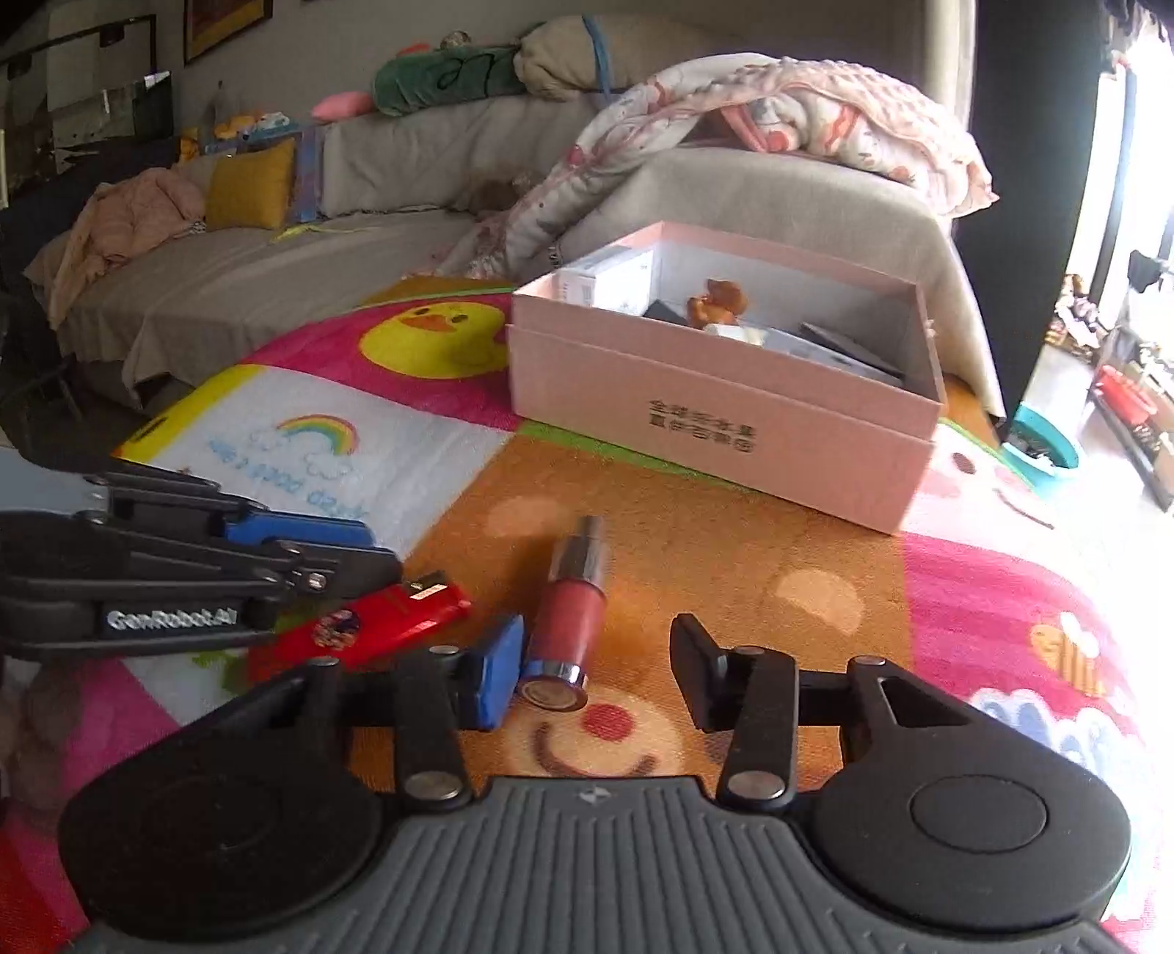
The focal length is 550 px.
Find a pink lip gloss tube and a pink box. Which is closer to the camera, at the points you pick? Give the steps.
Pink lip gloss tube: pixel (569, 613), depth ≈ 15.2 cm
Pink box: pixel (723, 410), depth ≈ 22.0 cm
Compare the depths: 15.2 < 22.0
Closer: pink lip gloss tube
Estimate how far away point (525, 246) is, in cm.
50.3
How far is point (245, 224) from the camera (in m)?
1.175
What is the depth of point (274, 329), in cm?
65.7
